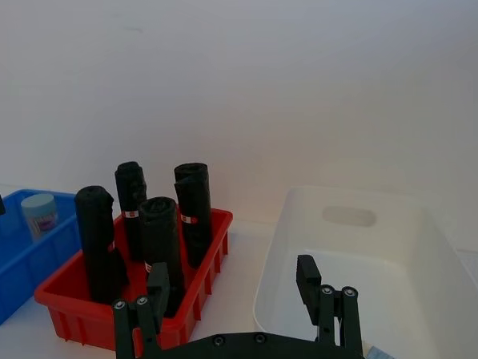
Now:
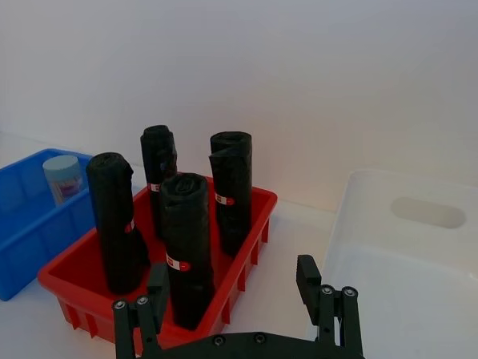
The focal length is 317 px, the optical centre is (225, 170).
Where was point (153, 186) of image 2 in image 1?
[127, 213]
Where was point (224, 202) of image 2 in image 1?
[189, 221]
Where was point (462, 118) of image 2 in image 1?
[366, 142]
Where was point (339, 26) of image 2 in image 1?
[270, 77]
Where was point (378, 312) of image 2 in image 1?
hidden
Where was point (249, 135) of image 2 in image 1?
[205, 165]
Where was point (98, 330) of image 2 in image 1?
[88, 339]
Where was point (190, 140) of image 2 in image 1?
[154, 173]
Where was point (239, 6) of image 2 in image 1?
[190, 62]
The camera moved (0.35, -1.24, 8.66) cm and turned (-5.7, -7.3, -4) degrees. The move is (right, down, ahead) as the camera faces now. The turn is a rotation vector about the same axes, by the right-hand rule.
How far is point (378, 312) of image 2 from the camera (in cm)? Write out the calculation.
Match in image 1: hidden, so can't triangulate
Estimated depth ~ 33.9 cm
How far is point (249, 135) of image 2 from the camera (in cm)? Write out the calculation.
Match in image 1: (205, 165)
Lens distortion: small
With the camera's turn undone = (205, 165) rotated by (5.7, 7.3, 4) degrees = (247, 133)
Shift in x = 247 - 249 = -2 px, too small to triangulate
Estimated depth ~ 35.9 cm
